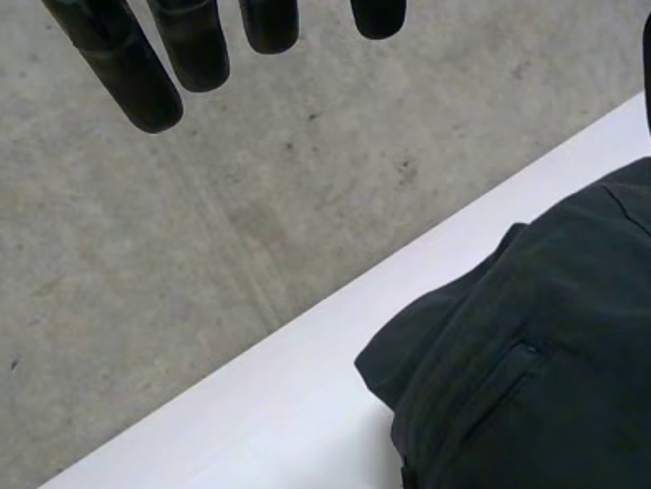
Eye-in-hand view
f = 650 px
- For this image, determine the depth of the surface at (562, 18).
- 0.807m
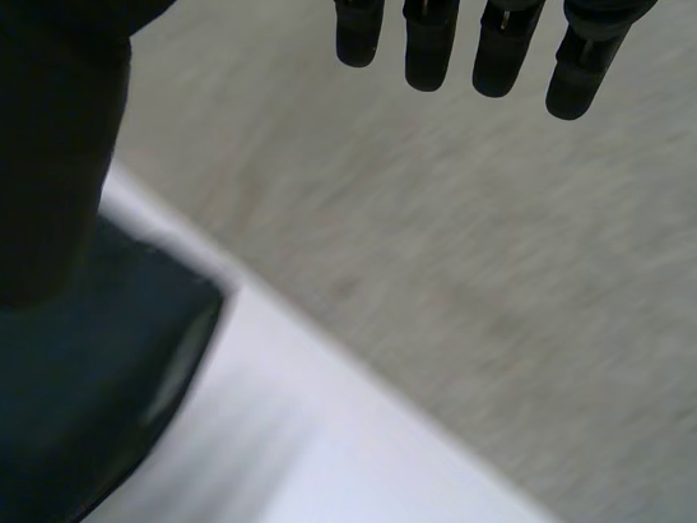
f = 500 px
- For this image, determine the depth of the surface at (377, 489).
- 0.509m
